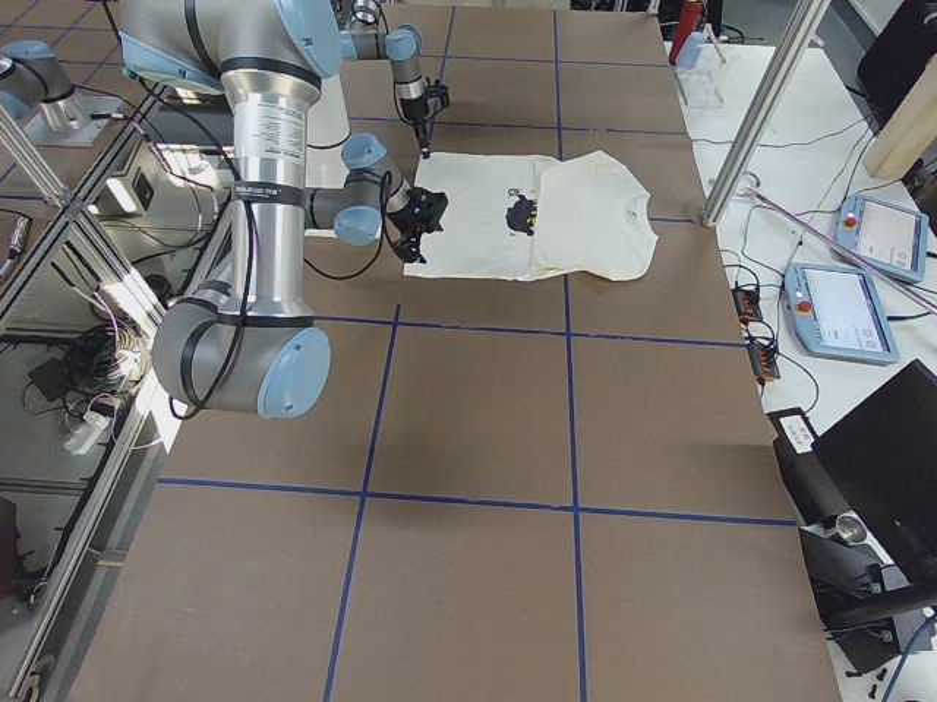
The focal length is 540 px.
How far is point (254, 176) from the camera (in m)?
0.63
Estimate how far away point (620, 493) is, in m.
1.02
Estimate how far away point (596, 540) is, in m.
0.98
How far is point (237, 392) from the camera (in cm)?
64.7
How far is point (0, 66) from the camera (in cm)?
144.8
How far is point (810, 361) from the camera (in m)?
1.31
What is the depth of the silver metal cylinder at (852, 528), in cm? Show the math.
Opposite edges: (839, 515), (864, 540)
True size ≈ 6.5 cm
Size in pixels = √((864 - 839)² + (540 - 515)²) = 35 px
Distance = focal length × true size / size in pixels = 540 × 6.5 / 35 = 100.3 cm
